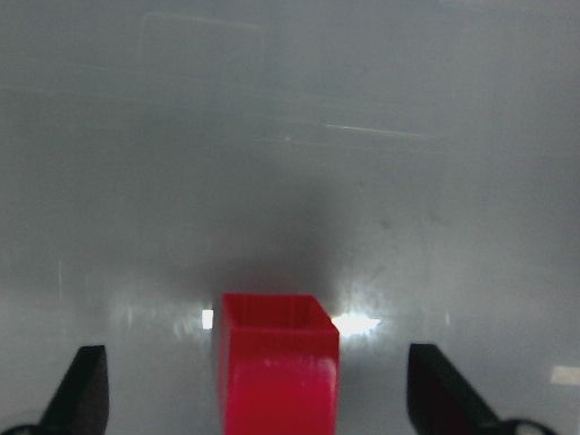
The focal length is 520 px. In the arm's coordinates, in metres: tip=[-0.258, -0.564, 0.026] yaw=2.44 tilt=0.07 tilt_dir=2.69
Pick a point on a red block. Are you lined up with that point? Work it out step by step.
Red block: pixel (278, 340)
Where the gripper would land: (260, 354)
Error right in the image ~ 0.002 m
Error up in the image ~ 0.013 m
Image right, in the arm's axes = (cos(yaw), sin(yaw)) = (cos(2.44), sin(2.44)) = (-0.764, 0.645)
Image up, in the arm's axes = (-sin(yaw), cos(yaw)) = (-0.645, -0.764)
Move = error right * image right + error up * image up = 0.002 * (-0.764, 0.645) + 0.013 * (-0.645, -0.764) = (-0.010, -0.009) m
Target = tip + move = (-0.258, -0.564) + (-0.010, -0.009) = (-0.268, -0.573) m
Distance to move = sqrt((-0.010)**2 + (-0.009)**2) = 0.013 m
Lined up (within 0.02 m)? 0.013 < 0.02, so yes
